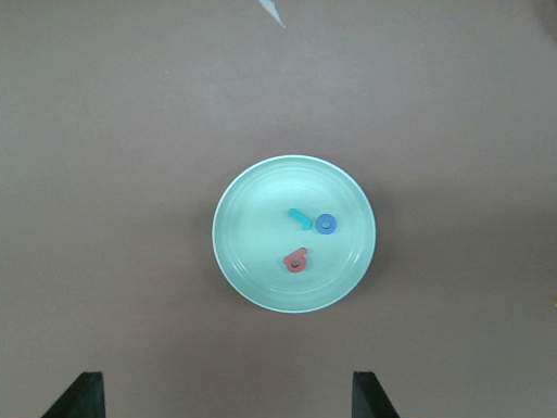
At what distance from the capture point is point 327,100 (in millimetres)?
507

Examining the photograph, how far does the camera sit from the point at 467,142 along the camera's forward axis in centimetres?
51.4

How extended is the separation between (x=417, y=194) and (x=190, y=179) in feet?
0.923

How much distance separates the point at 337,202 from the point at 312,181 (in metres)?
0.040

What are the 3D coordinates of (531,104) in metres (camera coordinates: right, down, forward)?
(0.294, -0.121, 0.505)

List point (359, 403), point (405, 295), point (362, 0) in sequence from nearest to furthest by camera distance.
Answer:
point (359, 403)
point (362, 0)
point (405, 295)

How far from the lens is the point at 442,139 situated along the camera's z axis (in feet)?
1.685

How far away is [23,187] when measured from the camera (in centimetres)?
52.9

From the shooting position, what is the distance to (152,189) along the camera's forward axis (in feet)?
1.732

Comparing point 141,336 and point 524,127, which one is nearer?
point 524,127

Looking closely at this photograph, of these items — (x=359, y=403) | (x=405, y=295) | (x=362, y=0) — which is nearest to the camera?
(x=359, y=403)

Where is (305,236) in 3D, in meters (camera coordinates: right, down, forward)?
(0.033, 0.034, 0.529)

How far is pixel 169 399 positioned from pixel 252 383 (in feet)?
0.398

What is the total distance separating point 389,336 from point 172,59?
0.445 meters

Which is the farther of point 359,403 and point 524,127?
point 524,127

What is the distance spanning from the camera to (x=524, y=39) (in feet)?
1.616

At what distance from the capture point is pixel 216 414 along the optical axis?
58.3 centimetres

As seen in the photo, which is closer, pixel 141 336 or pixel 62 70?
pixel 62 70

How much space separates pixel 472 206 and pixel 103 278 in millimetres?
483

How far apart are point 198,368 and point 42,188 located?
0.318 m

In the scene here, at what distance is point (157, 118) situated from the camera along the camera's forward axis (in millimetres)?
512

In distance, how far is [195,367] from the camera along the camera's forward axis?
0.571m

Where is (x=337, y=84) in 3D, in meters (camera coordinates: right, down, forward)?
(0.068, -0.147, 0.503)
